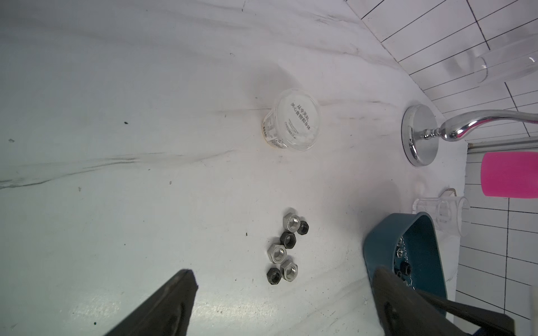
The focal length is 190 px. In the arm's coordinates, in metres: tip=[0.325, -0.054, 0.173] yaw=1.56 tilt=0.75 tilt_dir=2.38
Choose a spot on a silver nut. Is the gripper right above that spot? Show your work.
Silver nut: at (277, 253)
Going straight down, the gripper lands at: (208, 219)
Offset right in the picture ≈ 0.096 m
Offset up in the picture ≈ -0.056 m
Picture right, in the arm's axes = (cos(yaw), sin(yaw)) = (cos(1.56), sin(1.56)) = (0.011, 1.000)
Picture up, in the arm's axes = (-sin(yaw), cos(yaw)) = (-1.000, 0.011)
Move = offset right × picture right + offset up × picture up = 0.096 × (0.011, 1.000) + (-0.056) × (-1.000, 0.011) = (0.057, 0.095) m
New position = tip + move = (0.325, -0.054) + (0.057, 0.095) = (0.382, 0.041) m
Length of the move = √(0.057² + 0.095²) = 0.111 m
Lined up (within 0.02 m)? 0.111 ≥ 0.02, so no
